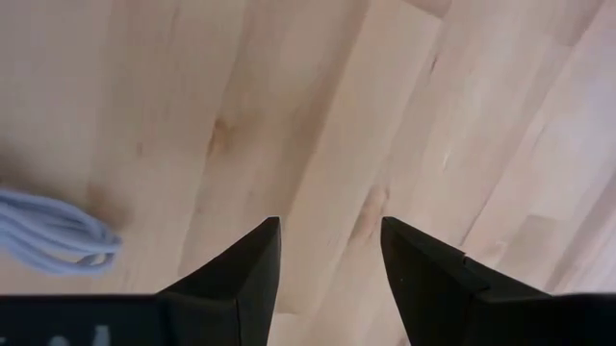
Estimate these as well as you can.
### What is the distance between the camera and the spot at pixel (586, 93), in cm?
about 20.5 centimeters

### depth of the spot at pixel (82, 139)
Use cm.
about 13.4 centimeters

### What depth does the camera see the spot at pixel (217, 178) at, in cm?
about 15.8 centimeters

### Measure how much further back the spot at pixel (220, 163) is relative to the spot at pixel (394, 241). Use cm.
about 6.3 centimeters

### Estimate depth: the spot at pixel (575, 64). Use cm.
about 19.2 centimeters

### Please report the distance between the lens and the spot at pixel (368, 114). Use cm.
about 16.7 centimeters

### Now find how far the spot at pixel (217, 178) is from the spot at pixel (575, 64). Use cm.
about 22.7 centimeters

